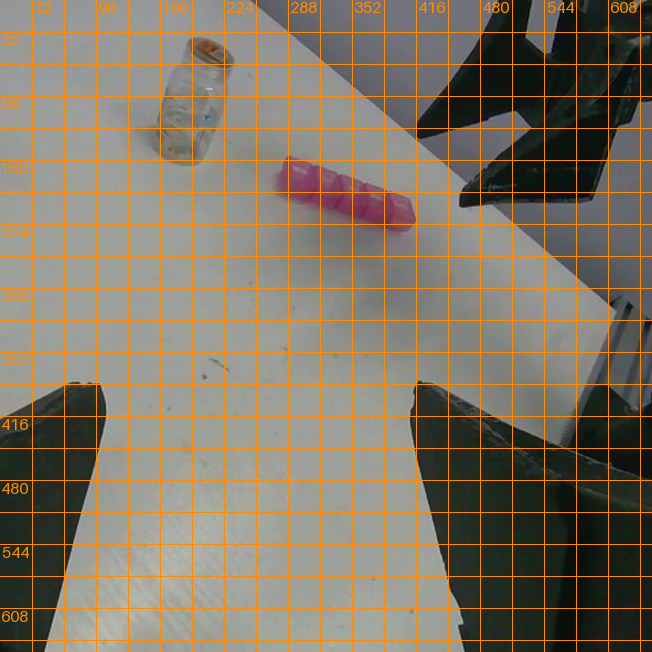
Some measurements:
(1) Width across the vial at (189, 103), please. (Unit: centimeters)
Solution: Approx. 5 cm
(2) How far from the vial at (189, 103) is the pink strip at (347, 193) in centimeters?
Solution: Approx. 17 cm
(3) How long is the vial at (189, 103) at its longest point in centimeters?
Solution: Approx. 10 cm
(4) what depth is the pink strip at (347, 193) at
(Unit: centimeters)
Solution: Approx. 51 cm
